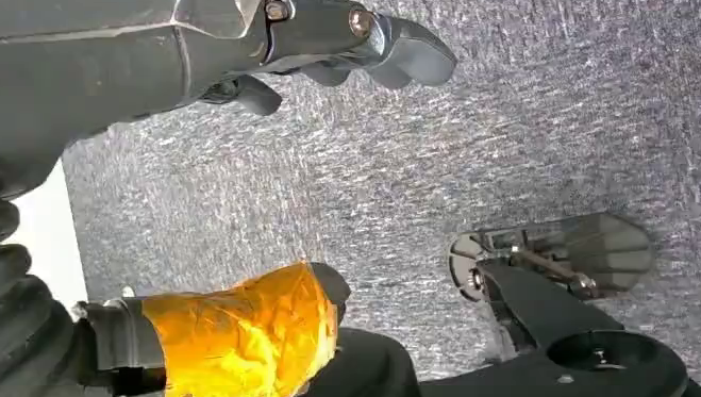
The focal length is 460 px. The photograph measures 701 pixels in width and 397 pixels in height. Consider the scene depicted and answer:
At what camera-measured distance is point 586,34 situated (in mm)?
523

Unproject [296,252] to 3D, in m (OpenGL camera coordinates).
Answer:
(-0.093, -0.093, -0.775)

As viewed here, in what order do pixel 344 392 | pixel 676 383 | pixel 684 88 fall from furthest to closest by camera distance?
pixel 684 88 → pixel 676 383 → pixel 344 392

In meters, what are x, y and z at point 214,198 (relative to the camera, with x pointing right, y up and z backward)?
(-0.259, 0.000, -0.861)

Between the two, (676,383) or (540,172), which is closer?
(676,383)

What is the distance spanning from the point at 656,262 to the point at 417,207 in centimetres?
29.1

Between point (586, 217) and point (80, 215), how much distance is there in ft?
3.66

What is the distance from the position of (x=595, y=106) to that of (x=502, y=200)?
0.15 metres

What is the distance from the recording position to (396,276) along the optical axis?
0.68 meters

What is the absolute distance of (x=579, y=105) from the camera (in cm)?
53.5

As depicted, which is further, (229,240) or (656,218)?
(229,240)

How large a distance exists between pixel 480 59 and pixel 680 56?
0.21 m

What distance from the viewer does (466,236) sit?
24.14 inches

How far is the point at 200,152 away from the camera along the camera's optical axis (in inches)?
34.20

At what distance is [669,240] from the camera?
0.51 metres

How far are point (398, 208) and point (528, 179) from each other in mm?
183

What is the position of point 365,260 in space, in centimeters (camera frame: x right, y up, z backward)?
(2.3, -9.5, -70.6)

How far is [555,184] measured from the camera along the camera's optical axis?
55.7cm

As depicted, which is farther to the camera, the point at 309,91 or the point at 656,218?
the point at 309,91

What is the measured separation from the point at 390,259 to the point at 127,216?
25.80 inches

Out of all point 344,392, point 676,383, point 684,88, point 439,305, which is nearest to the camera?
point 344,392

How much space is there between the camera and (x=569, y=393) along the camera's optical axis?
7.06 inches

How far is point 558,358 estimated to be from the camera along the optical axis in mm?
222
